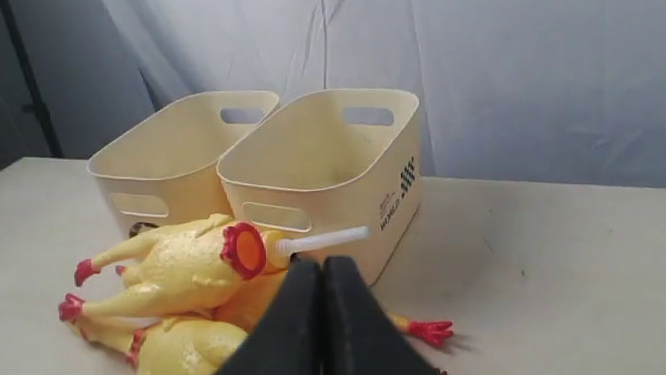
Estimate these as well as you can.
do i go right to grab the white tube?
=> No
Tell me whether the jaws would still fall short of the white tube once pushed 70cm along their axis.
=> No
